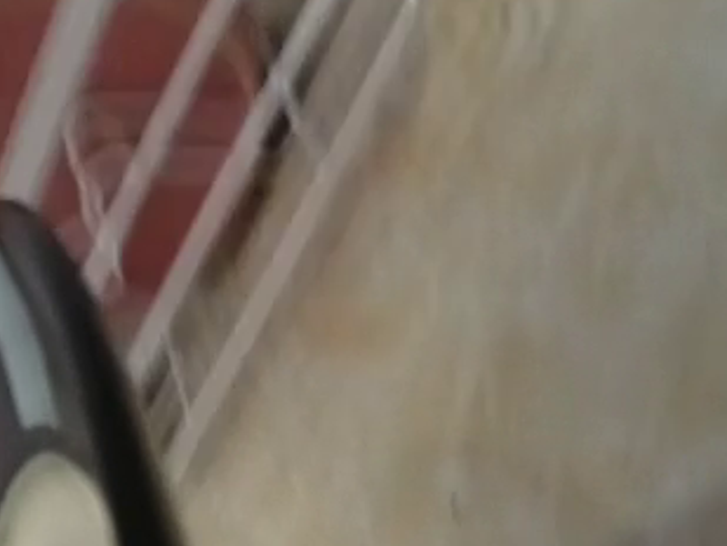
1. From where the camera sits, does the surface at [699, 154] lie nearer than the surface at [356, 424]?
Yep
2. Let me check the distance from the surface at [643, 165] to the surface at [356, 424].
13.0 centimetres
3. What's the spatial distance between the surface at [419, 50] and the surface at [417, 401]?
10.8 centimetres
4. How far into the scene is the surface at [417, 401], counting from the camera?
33.2 centimetres
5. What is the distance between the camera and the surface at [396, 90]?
37.3 centimetres
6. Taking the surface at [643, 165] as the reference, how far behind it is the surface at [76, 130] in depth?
7.7 centimetres
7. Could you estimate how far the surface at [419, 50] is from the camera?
36.4 centimetres
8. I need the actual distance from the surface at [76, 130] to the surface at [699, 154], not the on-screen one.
18.2 centimetres
